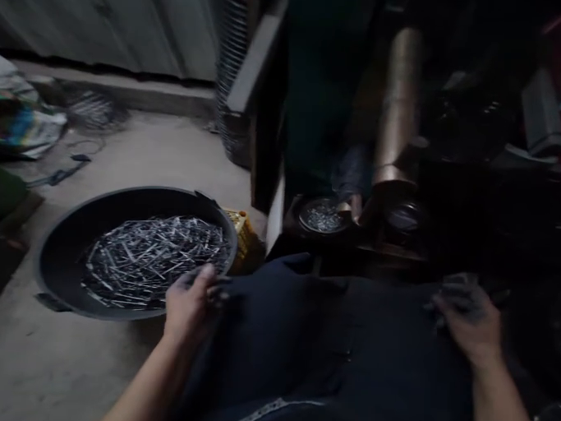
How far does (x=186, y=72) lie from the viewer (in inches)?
48.98

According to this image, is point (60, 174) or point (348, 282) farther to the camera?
point (60, 174)

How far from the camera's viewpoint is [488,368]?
0.256 meters

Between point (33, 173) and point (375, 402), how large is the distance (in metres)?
1.636

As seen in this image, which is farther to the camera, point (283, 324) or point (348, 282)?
point (348, 282)

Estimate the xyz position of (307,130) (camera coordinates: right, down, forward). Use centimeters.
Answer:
(6.5, -22.7, 61.3)

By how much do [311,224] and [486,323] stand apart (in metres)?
0.597

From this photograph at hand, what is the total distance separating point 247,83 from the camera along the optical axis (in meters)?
0.361

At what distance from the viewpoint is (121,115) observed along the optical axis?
1.381 metres

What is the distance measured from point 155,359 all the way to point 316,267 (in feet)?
2.135

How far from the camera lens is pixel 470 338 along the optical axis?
0.279 meters

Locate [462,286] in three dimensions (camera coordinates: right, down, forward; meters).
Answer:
(0.273, 0.149, 0.339)

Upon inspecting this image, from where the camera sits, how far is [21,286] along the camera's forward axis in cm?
98.6

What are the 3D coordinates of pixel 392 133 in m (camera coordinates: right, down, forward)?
(0.105, -0.093, 0.248)

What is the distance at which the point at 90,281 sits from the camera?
0.729 meters

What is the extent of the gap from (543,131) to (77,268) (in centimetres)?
102.8

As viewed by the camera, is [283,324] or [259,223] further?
[259,223]

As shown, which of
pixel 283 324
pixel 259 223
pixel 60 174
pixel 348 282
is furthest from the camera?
pixel 60 174

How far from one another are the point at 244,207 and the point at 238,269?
36.5 centimetres

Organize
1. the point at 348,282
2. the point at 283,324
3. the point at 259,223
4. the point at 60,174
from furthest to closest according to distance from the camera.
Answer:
the point at 60,174, the point at 259,223, the point at 348,282, the point at 283,324

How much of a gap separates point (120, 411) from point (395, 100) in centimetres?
52.2

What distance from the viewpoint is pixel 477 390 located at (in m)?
0.262

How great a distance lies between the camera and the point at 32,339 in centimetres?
91.1
